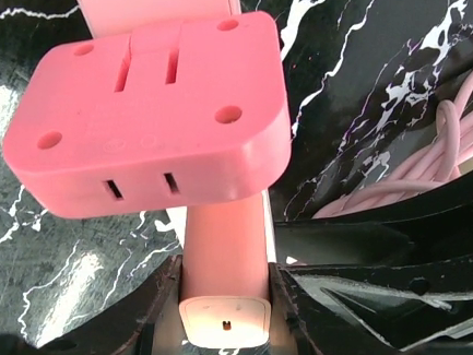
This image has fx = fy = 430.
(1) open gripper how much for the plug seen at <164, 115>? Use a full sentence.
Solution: Edge to edge, the plug seen at <164, 115> spans 63 mm.
